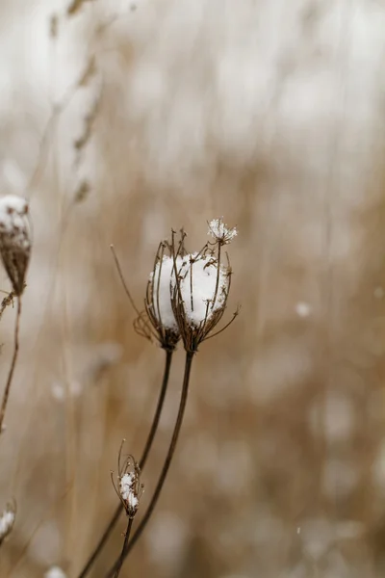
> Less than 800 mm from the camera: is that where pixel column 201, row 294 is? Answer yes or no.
Yes
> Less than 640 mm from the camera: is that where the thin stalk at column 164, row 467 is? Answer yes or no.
Yes
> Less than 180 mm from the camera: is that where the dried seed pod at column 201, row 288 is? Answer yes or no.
No
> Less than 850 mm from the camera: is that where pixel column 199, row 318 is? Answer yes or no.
Yes
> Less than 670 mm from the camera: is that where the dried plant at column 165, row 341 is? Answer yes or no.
Yes
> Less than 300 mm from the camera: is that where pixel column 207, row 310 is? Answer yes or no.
No
